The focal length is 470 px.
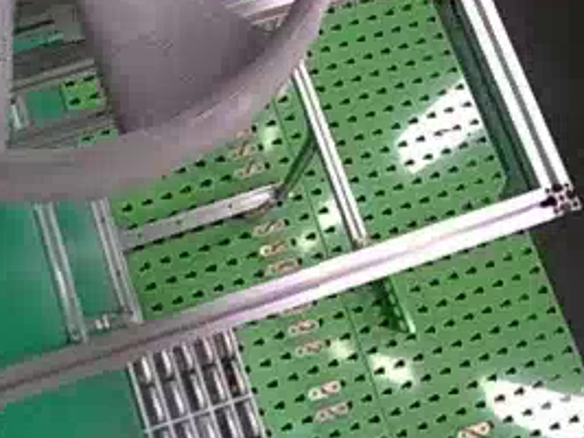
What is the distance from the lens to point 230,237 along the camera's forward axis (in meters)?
1.124

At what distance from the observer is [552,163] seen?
33.2 centimetres

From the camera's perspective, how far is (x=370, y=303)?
1149 millimetres

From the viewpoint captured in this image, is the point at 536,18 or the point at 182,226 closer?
the point at 182,226

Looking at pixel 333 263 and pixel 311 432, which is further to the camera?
pixel 311 432

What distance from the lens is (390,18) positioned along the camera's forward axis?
4.293 feet

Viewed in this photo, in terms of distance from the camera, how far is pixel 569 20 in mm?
1473

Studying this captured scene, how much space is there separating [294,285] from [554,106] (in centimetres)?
137.5

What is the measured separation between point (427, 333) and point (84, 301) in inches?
31.18

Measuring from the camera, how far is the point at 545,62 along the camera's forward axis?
4.708 ft

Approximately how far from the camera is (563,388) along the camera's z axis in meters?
1.191

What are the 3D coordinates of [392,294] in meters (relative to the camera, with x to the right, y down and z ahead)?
(0.224, 0.174, 1.112)

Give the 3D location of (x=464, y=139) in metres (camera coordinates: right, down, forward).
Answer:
(0.430, -0.200, 1.277)

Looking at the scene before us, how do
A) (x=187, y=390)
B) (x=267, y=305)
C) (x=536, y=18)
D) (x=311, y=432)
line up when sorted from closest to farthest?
1. (x=267, y=305)
2. (x=187, y=390)
3. (x=311, y=432)
4. (x=536, y=18)

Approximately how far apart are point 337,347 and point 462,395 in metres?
0.312

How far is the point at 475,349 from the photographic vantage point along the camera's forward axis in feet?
3.845

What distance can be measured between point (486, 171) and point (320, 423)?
74.4 cm

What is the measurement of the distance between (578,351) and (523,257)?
28.4cm

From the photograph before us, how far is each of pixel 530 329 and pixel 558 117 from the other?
0.600m

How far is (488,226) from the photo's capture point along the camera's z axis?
31.7 cm

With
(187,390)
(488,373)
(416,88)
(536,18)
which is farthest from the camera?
(536,18)

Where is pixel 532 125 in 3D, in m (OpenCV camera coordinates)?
(0.155, -0.060, 0.335)

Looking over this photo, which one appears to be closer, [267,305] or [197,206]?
[267,305]
